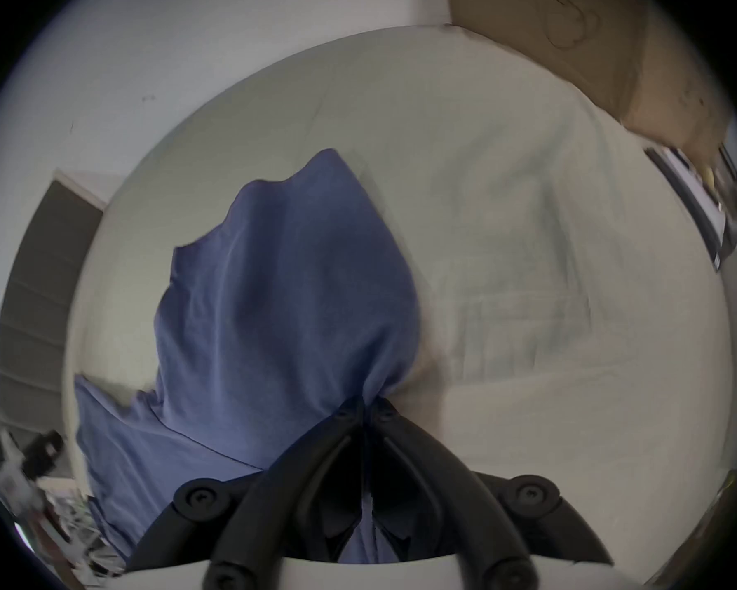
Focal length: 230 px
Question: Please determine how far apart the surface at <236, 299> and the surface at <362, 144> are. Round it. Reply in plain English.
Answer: 6 inches or so.

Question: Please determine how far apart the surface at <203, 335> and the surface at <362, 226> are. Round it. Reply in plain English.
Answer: 6 inches or so.

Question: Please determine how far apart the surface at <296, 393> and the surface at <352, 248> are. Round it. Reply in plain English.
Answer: 4 inches or so.

